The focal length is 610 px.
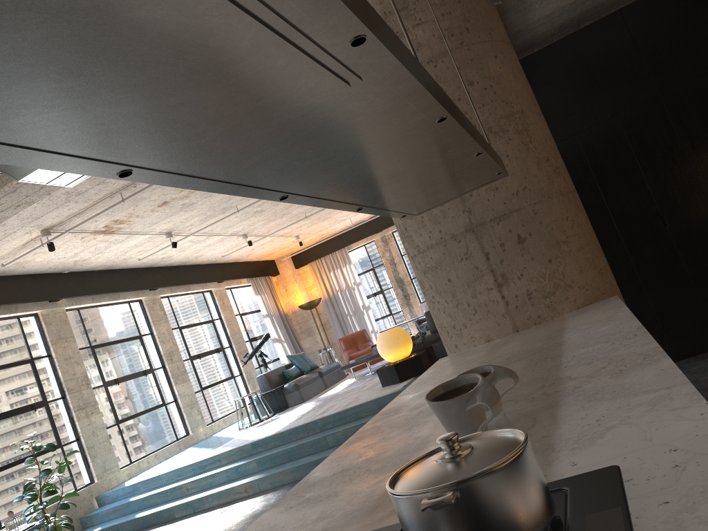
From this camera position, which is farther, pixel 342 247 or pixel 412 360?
pixel 342 247

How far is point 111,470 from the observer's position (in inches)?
346

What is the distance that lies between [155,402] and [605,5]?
28.3 feet

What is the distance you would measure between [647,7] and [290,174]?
5006mm

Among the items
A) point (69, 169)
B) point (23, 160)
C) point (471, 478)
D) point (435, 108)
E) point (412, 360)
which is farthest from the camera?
point (412, 360)

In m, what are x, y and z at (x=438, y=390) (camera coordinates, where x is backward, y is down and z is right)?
(-1.50, 0.31, 0.21)

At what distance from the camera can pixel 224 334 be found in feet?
42.1

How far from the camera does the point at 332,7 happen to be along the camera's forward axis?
0.83 metres

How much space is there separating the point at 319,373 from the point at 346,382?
605mm

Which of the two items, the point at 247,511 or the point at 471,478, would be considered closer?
the point at 471,478

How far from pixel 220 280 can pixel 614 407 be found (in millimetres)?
12208

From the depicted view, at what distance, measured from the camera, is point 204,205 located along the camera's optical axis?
339 inches

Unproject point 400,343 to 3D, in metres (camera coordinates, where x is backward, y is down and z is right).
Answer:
(-7.68, 0.98, 0.58)

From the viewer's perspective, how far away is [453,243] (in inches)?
132

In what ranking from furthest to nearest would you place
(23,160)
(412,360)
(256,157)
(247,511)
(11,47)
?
1. (412,360)
2. (247,511)
3. (256,157)
4. (23,160)
5. (11,47)

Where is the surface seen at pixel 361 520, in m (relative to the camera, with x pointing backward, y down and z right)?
(-1.14, 0.48, 0.01)

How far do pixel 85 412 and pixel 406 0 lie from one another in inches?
302

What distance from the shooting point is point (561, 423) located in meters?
1.26

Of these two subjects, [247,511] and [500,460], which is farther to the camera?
[247,511]

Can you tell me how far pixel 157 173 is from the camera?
46.3 inches

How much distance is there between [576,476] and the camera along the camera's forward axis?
3.04 ft

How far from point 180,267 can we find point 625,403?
11.3 metres

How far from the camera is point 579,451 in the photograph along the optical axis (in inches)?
41.3
